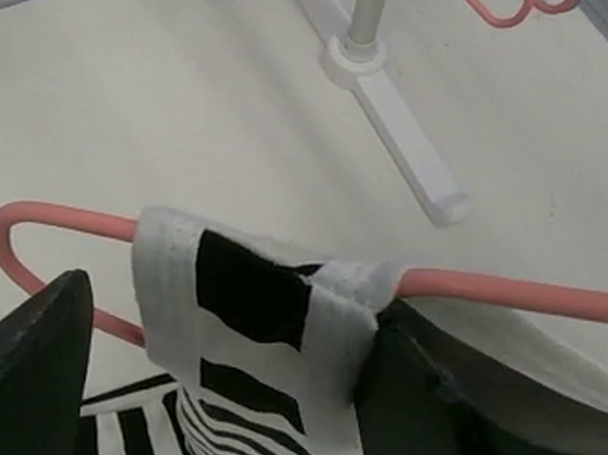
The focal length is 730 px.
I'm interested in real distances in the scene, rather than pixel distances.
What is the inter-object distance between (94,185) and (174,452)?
23.2 cm

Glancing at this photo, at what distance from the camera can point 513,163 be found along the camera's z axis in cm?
68.1

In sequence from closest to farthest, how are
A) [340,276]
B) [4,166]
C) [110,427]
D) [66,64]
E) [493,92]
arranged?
1. [340,276]
2. [110,427]
3. [4,166]
4. [66,64]
5. [493,92]

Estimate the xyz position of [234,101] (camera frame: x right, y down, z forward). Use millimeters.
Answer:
(-65, -117, 667)

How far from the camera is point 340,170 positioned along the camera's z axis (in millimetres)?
650

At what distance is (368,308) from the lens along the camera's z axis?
0.130m

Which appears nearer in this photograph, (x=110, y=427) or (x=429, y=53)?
(x=110, y=427)

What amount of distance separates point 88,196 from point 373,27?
29.0 cm

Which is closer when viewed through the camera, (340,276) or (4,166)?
(340,276)

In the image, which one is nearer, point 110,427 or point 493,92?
point 110,427

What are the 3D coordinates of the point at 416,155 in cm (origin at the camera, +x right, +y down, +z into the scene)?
(9.7, -6.3, 64.4)

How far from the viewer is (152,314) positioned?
15.2cm

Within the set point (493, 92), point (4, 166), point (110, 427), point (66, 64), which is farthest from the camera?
point (493, 92)

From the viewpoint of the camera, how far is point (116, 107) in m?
0.648

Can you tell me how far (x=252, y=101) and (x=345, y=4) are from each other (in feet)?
0.511

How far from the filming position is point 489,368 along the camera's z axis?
3.95 inches

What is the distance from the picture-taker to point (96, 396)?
53.2 cm

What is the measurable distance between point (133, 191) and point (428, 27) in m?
0.344

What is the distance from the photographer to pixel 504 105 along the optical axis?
2.329ft

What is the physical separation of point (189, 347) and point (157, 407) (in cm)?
40.4

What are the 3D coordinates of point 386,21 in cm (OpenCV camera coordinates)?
(8.2, -20.8, 73.5)

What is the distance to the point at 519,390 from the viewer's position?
0.092m

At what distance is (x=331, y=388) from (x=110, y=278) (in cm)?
45.5
